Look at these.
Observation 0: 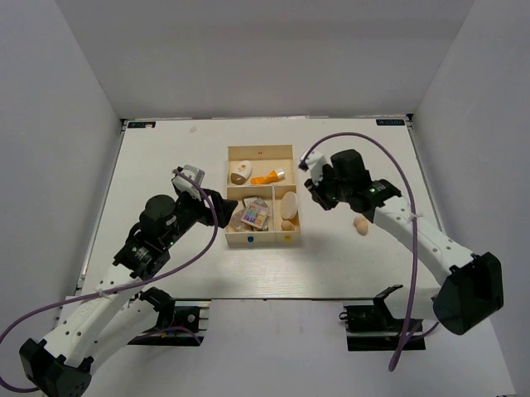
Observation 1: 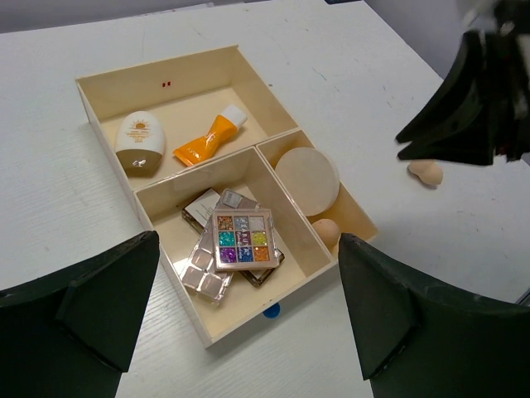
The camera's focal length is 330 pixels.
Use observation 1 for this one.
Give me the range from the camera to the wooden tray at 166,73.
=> The estimated depth of the wooden tray at 166,73 from the camera is 43.9 centimetres.
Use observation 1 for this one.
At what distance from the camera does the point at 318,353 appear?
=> Looking through the camera, the point at 318,353 is about 36.5 centimetres away.
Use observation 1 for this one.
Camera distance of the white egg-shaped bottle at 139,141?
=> The white egg-shaped bottle at 139,141 has a depth from the camera of 40.6 centimetres.
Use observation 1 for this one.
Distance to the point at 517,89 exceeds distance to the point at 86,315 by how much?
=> Relative to the point at 86,315, the point at 517,89 is further back by 12.5 centimetres.
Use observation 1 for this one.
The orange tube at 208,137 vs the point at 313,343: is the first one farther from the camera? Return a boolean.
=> true
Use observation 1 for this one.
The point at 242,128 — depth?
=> Relative to the camera, the point at 242,128 sits at a depth of 48.7 centimetres.
